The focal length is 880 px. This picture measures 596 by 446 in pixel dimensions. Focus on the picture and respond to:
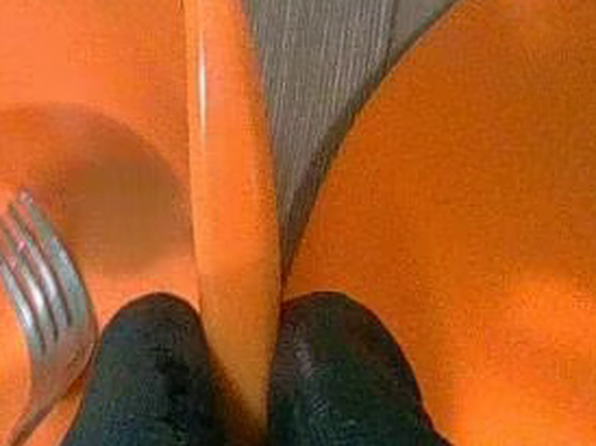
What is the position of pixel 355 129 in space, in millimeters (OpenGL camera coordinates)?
(10, 16, -160)

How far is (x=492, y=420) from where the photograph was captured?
0.138 metres

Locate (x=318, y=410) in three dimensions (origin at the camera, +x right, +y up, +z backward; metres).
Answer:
(0.002, -0.015, -0.073)

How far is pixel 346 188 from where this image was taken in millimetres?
159

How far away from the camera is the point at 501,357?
0.456 feet

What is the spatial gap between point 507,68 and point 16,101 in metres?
0.104

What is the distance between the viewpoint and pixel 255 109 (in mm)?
91

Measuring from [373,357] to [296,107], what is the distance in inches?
3.99

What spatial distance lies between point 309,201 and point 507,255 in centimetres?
4.1

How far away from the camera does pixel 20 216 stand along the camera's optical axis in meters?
0.199

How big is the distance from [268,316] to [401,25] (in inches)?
3.93

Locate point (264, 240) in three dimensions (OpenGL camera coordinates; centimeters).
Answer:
(-0.3, -0.2, -8.6)

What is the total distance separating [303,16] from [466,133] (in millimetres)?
49

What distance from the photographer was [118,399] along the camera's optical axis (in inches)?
2.85

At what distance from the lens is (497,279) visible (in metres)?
0.142

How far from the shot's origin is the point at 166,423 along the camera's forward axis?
0.070m

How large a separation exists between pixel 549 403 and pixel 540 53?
0.174 feet

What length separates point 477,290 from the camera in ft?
0.471
